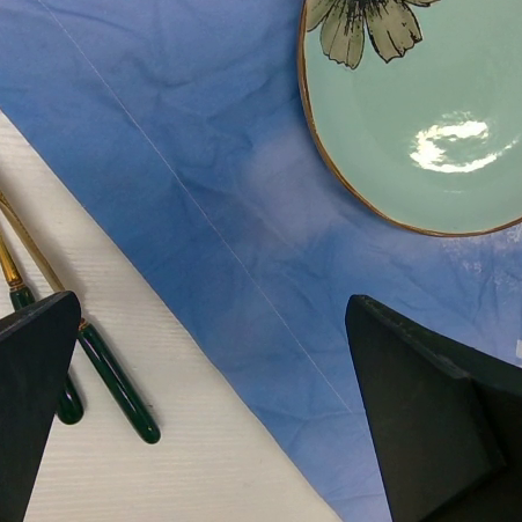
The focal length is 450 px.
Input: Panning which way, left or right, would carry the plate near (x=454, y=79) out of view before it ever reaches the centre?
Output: left
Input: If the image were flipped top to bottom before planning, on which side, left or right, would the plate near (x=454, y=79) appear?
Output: right
